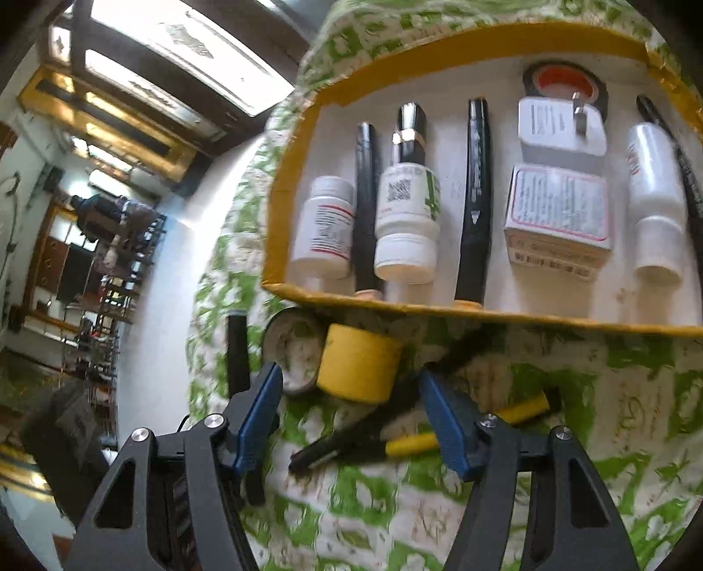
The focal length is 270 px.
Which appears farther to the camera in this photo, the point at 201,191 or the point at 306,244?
the point at 201,191

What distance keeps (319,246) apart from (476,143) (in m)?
0.108

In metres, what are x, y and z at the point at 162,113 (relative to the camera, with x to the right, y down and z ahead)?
(-1.633, -1.582, 1.504)

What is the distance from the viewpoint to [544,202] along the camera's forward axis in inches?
3.08

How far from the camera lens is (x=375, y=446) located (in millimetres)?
131

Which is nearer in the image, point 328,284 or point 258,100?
point 328,284

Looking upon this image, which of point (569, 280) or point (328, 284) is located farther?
point (328, 284)

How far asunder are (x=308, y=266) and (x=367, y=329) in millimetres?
49

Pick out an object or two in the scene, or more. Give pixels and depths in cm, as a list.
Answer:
- yellow box [483, 312]: 8.3 cm
- yellow cylinder [357, 365]: 12.0 cm
- brown tape roll [295, 349]: 17.8 cm

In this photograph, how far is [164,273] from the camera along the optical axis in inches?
81.37

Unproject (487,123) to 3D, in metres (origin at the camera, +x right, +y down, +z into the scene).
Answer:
(0.082, -0.103, 0.122)

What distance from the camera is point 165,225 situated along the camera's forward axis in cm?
258.1

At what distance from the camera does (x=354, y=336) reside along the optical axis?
0.400 ft

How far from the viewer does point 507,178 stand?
0.119 m

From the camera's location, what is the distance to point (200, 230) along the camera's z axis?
5.738ft

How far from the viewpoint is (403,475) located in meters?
0.118

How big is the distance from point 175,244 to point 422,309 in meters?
2.652

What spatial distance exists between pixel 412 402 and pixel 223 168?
2.359 meters
